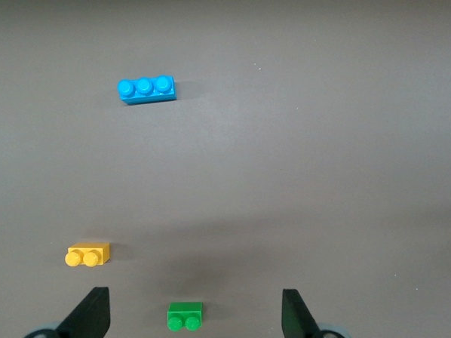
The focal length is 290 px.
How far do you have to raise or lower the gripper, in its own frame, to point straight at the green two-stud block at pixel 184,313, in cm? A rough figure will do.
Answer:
down: 21
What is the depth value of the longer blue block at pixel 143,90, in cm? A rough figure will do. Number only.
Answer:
49
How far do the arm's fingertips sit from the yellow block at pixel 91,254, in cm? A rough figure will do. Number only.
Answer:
41
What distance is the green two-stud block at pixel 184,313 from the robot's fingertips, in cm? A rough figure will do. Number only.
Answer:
41
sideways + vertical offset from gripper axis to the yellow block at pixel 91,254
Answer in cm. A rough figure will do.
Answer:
left: 21, then down: 9
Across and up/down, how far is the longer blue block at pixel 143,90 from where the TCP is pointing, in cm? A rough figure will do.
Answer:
left: 11, then up: 19
